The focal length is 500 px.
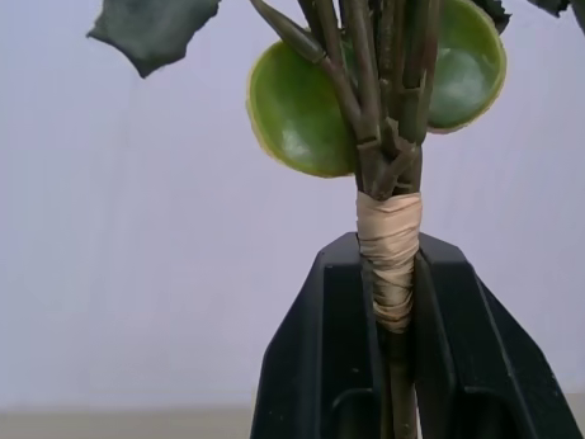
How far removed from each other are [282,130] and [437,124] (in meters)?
0.026

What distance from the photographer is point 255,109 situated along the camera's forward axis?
83mm

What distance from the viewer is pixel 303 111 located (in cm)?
8.3

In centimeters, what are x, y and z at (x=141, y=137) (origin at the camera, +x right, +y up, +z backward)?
(-13.6, 7.4, -46.4)

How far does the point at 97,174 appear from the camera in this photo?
0.459m

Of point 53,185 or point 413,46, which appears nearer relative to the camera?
point 413,46

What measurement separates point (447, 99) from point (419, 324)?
3.7 cm

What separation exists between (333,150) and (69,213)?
1.407ft

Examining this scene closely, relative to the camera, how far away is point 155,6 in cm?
8.7

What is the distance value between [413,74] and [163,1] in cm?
4.5

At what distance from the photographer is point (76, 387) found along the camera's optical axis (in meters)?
0.498

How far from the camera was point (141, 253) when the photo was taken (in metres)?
0.489

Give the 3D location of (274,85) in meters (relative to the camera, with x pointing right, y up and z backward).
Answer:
(-0.003, 0.022, -0.083)

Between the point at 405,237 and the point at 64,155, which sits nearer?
the point at 405,237

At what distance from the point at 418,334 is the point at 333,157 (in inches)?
1.25

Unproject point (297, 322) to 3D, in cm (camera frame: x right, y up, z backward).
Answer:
(0.1, -1.5, -7.1)

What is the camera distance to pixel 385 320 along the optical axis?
0.082 m

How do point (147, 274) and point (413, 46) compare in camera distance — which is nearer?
point (413, 46)

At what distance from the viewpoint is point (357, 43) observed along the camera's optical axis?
7.9cm

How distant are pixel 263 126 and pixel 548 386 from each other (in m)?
0.057

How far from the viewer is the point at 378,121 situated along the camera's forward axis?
0.079 m
